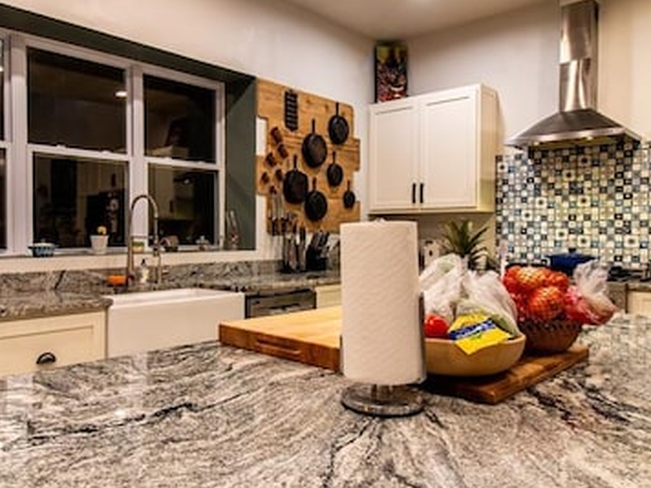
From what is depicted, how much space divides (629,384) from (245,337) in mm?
792

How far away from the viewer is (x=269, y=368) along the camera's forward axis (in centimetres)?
115

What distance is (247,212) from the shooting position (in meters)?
3.81

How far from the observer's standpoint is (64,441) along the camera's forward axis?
707 mm

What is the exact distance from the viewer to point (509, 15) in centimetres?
439

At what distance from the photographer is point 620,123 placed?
396 cm

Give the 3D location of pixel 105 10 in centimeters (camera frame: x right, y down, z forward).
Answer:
(-117, -124, 285)

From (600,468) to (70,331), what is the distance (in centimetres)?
201

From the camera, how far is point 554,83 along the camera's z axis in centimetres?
422

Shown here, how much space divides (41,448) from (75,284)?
2.26m

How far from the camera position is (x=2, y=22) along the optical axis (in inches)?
103

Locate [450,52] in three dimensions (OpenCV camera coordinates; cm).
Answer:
(98, -154, 469)

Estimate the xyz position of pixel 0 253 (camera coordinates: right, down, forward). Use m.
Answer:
(-1.66, 0.05, 2.66)

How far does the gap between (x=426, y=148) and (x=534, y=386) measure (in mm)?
3515

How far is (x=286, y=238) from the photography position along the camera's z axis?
397 centimetres

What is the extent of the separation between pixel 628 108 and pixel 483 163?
933 mm

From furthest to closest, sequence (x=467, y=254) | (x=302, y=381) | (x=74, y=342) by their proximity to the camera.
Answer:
1. (x=74, y=342)
2. (x=467, y=254)
3. (x=302, y=381)

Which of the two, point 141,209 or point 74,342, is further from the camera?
point 141,209

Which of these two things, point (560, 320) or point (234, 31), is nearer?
point (560, 320)

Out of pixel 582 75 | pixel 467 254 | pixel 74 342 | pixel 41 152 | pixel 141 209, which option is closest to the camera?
pixel 467 254

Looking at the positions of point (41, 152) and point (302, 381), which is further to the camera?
point (41, 152)

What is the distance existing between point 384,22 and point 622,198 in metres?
2.14

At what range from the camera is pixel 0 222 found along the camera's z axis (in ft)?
8.83
